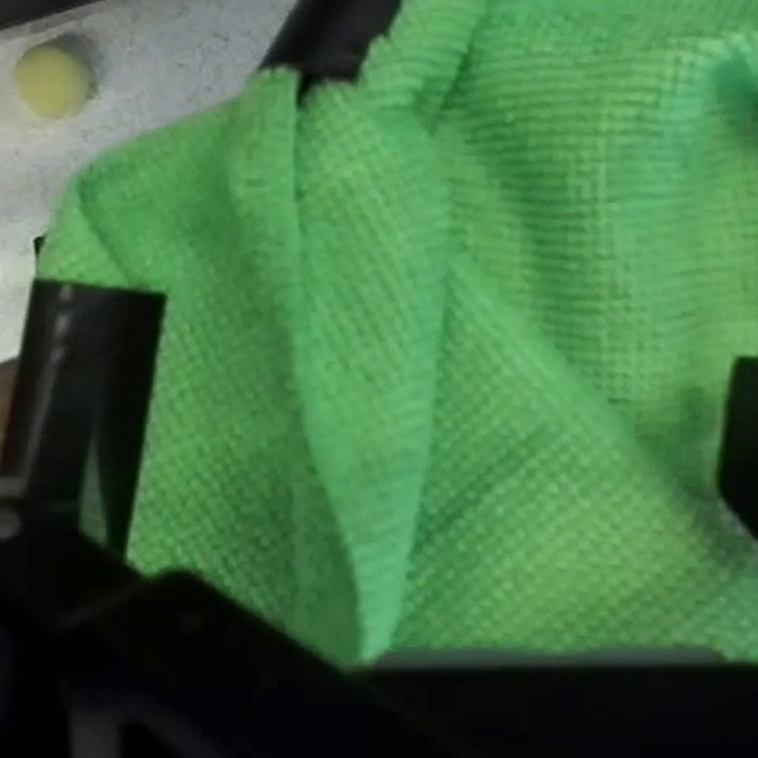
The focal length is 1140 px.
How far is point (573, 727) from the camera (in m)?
0.09
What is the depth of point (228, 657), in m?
0.09
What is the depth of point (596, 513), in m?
0.15
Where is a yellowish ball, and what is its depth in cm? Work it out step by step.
Position in the image: (55, 78)
Edge pixels: (26, 51), (78, 109)
Size in pixels = √((78 - 26)² + (109 - 51)²) = 78 px
Actual size ≈ 5.7 cm
Distance = focal length × actual size / size in pixels = 1140 × 5.7 / 78 = 83.3 cm
